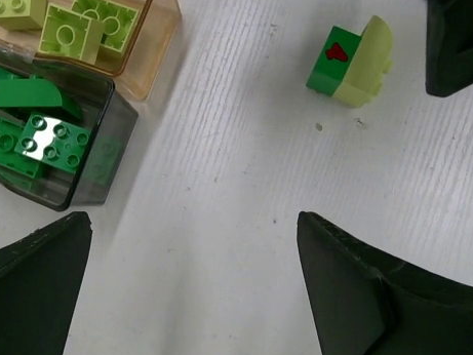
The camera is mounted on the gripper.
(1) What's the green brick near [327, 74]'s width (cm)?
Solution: 1.8 centimetres
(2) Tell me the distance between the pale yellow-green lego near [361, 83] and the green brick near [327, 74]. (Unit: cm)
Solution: 2.1 centimetres
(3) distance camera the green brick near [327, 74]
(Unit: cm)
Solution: 24.3 centimetres
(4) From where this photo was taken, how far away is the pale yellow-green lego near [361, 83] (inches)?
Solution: 9.5 inches
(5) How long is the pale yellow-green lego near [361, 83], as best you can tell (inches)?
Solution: 2.0 inches
